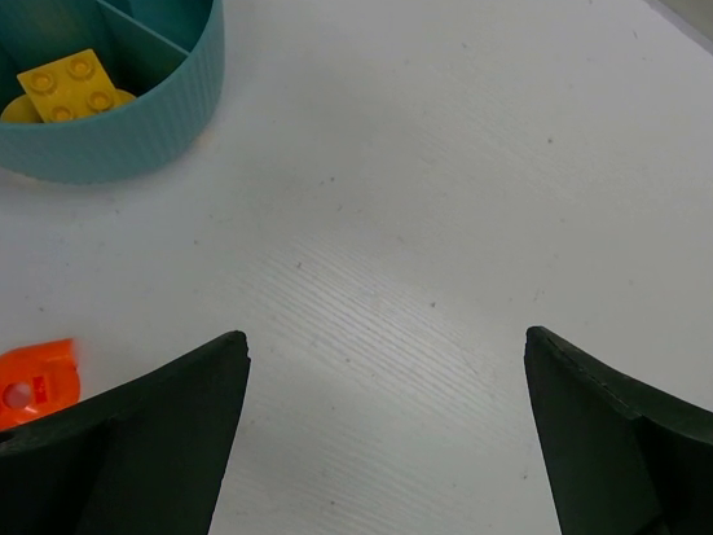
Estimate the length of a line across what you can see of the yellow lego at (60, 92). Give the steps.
Physical span ≈ 3.1 cm
Edges: (32, 103), (106, 76)
Span in pixels = √((106 - 32)² + (103 - 76)²) = 79 px
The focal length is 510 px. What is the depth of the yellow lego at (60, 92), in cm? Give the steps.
Distance from the camera = focal length · physical span / span in pixels = 510 · 3.1 / 79 = 20.0 cm
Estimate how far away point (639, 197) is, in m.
0.386
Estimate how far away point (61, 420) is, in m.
0.085
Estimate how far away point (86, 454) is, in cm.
7.3
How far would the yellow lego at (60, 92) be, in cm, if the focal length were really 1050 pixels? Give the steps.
Distance from the camera = focal length · physical span / span in pixels = 1050 · 3.1 / 79 = 41.2 cm
